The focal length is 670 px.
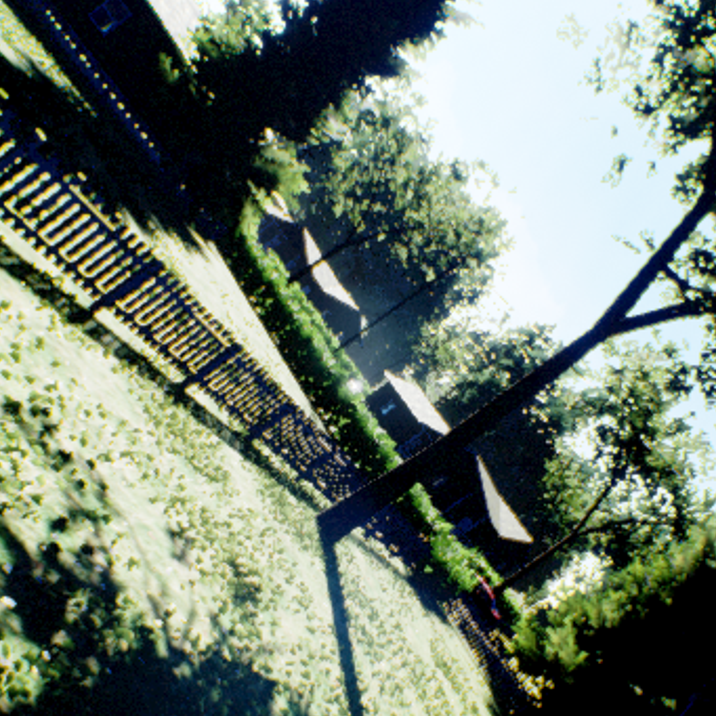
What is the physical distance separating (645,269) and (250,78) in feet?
70.4

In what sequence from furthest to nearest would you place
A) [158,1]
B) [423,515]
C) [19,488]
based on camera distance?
1. [158,1]
2. [423,515]
3. [19,488]

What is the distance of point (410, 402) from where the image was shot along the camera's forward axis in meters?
67.3

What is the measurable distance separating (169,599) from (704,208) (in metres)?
16.4

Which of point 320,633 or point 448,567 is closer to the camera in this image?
point 320,633

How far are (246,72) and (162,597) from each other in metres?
29.3

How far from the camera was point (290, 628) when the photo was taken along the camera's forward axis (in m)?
9.41

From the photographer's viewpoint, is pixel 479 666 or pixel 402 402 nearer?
pixel 479 666

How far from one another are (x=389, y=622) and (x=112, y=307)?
982cm

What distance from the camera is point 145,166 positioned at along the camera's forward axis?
112ft

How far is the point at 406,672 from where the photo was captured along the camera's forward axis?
1391cm

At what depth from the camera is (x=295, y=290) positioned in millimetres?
69822

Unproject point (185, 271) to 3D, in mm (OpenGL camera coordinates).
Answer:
(-5805, 2709, -23575)

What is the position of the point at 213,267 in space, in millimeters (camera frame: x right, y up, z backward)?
(-6706, 3917, -32399)

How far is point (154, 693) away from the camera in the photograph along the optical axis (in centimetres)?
536

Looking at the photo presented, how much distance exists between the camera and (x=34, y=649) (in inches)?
180

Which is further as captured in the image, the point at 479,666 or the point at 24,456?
the point at 479,666

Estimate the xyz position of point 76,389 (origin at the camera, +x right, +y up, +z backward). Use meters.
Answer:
(-3.49, -0.45, -8.45)

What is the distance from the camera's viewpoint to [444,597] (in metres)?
26.4

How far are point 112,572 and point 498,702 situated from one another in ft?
73.3

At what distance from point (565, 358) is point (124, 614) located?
1273 centimetres

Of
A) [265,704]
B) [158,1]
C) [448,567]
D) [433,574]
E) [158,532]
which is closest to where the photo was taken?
[265,704]

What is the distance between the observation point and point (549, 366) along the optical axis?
52.9ft
